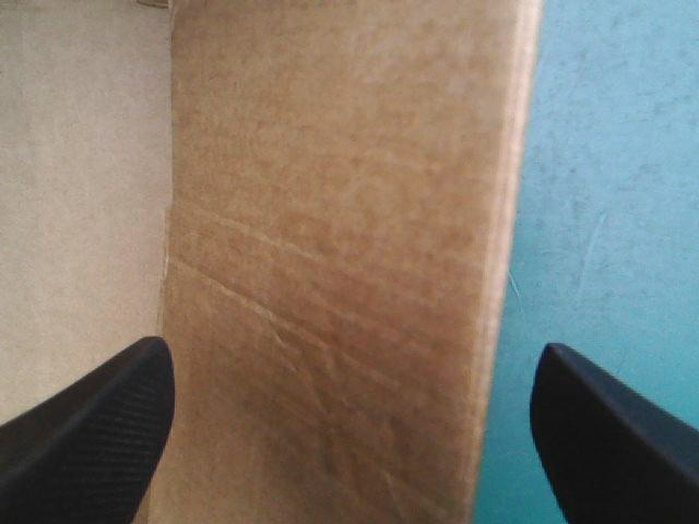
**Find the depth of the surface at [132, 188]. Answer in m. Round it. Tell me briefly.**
Roughly 0.19 meters from the viewpoint.

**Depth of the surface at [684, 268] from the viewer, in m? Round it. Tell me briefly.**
Roughly 0.18 meters from the viewpoint.

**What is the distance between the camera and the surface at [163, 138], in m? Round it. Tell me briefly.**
It's roughly 0.19 meters from the lens.

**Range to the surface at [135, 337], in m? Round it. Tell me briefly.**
0.21 meters, roughly.

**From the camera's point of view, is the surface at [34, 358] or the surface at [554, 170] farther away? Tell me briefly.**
Probably the surface at [34, 358].

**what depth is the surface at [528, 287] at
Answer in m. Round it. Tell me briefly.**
Roughly 0.19 meters from the viewpoint.

